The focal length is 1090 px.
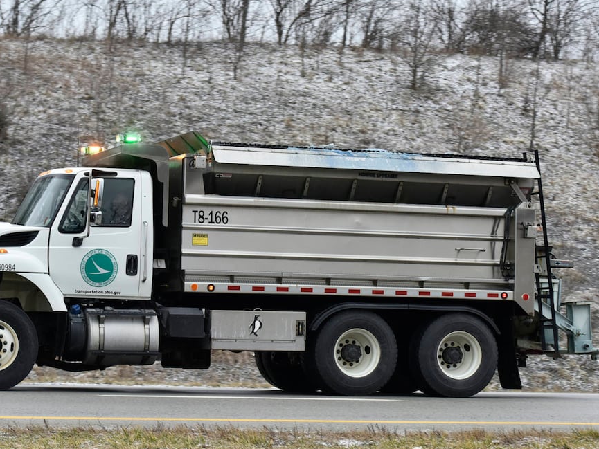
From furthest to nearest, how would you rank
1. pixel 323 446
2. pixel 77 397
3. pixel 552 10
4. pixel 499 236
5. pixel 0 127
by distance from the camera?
1. pixel 552 10
2. pixel 0 127
3. pixel 499 236
4. pixel 77 397
5. pixel 323 446

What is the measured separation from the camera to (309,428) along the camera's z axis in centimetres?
1002

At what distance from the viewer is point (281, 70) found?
34650mm

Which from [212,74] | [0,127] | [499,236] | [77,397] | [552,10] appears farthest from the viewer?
[552,10]

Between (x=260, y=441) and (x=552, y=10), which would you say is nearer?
(x=260, y=441)

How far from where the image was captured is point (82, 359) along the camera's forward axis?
13.9 metres

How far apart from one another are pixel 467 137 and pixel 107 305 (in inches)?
753

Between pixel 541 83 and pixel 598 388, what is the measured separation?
18055mm

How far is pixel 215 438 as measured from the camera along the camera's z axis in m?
8.86

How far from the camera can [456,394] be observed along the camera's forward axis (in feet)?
48.9

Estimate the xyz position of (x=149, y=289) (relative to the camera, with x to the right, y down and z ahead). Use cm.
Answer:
(-198, 86, 1433)

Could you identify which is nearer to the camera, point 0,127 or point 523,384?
point 523,384

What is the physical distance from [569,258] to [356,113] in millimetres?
8710

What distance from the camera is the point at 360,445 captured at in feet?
29.0

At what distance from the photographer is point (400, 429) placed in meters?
10.3

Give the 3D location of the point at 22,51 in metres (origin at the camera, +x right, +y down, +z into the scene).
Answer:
(-8.46, -5.29, 33.36)

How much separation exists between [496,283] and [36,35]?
2399cm

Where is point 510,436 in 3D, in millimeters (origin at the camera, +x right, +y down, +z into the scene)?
(1869, 1887, 9674)

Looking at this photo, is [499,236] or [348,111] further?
[348,111]

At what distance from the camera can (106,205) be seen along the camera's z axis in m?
14.2

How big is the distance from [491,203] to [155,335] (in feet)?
16.7

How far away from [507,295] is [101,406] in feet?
20.6

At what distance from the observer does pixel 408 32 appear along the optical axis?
125 ft
